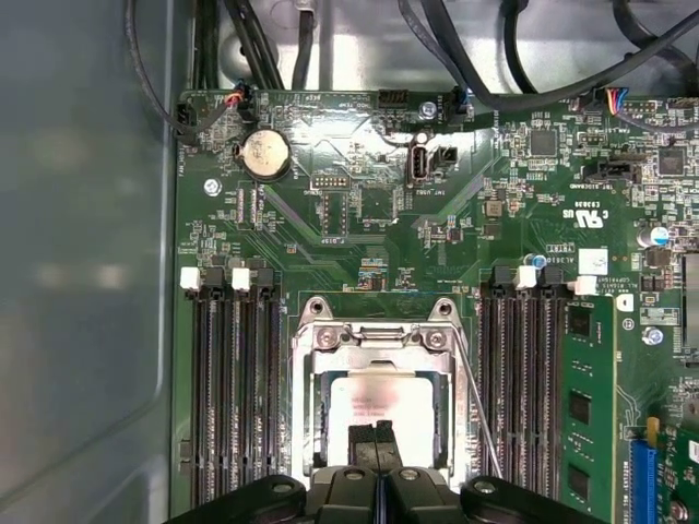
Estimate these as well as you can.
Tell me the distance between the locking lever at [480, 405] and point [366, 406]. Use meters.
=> 0.049 m
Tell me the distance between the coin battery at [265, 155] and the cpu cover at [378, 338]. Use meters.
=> 0.091 m
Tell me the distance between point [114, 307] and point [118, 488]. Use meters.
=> 0.064 m
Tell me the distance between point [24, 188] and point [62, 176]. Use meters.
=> 0.015 m
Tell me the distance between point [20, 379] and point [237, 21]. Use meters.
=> 0.175 m
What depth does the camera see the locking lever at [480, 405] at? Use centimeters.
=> 18.5 cm
